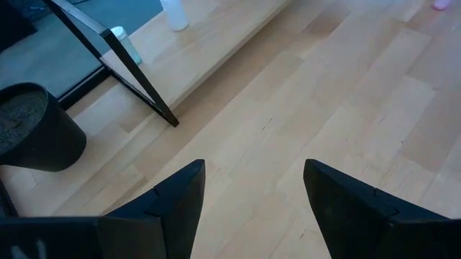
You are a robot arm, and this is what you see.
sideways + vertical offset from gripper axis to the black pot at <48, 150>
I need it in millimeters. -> To center the black pot at <48, 150> on the tool axis, the gripper moves 268 mm to the left and 80 mm down.
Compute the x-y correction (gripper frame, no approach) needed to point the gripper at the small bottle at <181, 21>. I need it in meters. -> In the end effector's frame, pointing the fingers straight at the small bottle at <181, 21> calls for a shift of 0.103 m to the left and 0.100 m up.
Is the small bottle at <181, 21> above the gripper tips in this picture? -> Yes.
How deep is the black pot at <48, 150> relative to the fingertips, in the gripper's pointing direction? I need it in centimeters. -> Projected onto the approach axis, the distance from the fingertips to the black pot at <48, 150> comes to 19.6 cm.
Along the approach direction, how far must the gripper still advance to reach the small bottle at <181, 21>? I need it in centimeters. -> The remaining forward travel before the fingers are even with the small bottle at <181, 21> is 36.2 cm.
